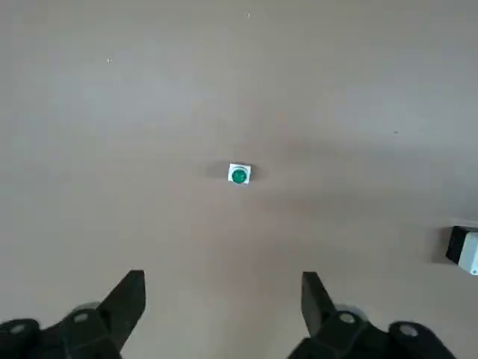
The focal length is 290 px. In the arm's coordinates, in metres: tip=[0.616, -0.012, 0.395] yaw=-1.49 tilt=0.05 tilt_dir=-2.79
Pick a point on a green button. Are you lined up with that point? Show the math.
Green button: pixel (240, 175)
Spot straight below the gripper: (235, 178)
Error right in the image ≈ 0.007 m
Error up in the image ≈ 0.005 m
Image right, in the arm's axes = (cos(yaw), sin(yaw)) = (cos(-1.49), sin(-1.49)) = (0.081, -0.997)
Image up, in the arm's axes = (-sin(yaw), cos(yaw)) = (0.997, 0.081)
Move = error right × image right + error up × image up = 0.007 × (0.081, -0.997) + 0.005 × (0.997, 0.081) = (0.006, -0.007) m
Target = tip + move = (0.616, -0.012) + (0.006, -0.007) = (0.622, -0.019) m
Length of the move = √(0.006² + (-0.007)²) = 0.009 m
Lined up (within 0.02 m)? 0.009 < 0.02, so yes
